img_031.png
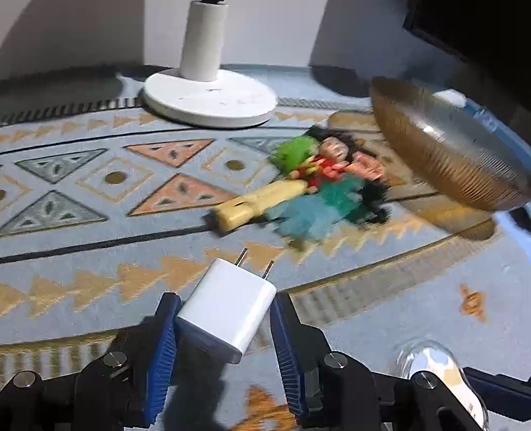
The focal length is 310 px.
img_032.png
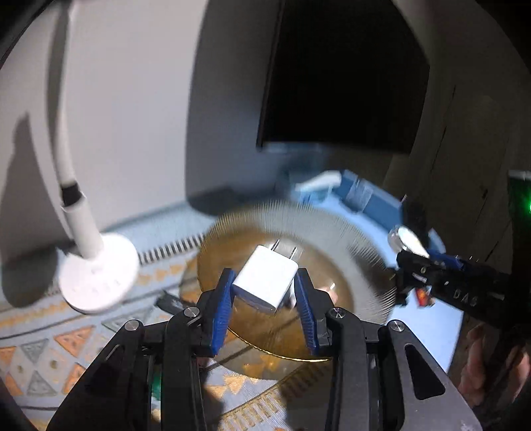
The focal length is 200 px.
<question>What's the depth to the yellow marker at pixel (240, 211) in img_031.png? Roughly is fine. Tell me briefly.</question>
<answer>The yellow marker at pixel (240, 211) in img_031.png sits about 8 in away.</answer>
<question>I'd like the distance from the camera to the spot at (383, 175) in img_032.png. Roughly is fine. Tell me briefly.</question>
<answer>The depth is 39 in.</answer>
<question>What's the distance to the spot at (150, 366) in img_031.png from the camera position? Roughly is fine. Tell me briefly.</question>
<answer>3 in from the camera.</answer>
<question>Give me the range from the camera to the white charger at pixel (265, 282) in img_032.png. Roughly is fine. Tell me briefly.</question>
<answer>The white charger at pixel (265, 282) in img_032.png sits about 4 in away.</answer>
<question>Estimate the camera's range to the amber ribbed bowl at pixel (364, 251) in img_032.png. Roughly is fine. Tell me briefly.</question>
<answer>12 in.</answer>
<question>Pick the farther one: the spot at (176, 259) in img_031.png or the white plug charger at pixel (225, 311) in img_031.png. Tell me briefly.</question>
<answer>The spot at (176, 259) in img_031.png, I'd say.</answer>
